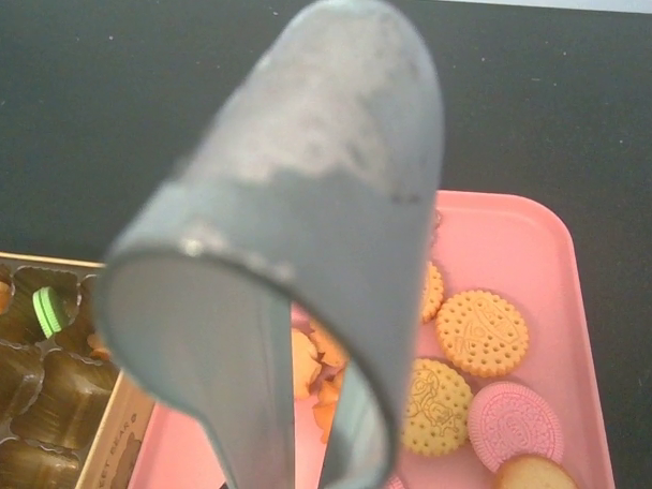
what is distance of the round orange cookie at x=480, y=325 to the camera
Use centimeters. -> roughly 24.7 cm
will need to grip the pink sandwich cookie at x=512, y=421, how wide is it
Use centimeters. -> roughly 4.3 cm
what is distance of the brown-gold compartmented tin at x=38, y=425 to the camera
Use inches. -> roughly 8.9 in
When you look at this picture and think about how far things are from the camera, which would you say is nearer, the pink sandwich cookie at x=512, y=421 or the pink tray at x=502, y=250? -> the pink sandwich cookie
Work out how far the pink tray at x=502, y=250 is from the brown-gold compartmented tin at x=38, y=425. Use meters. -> roughly 0.273 m
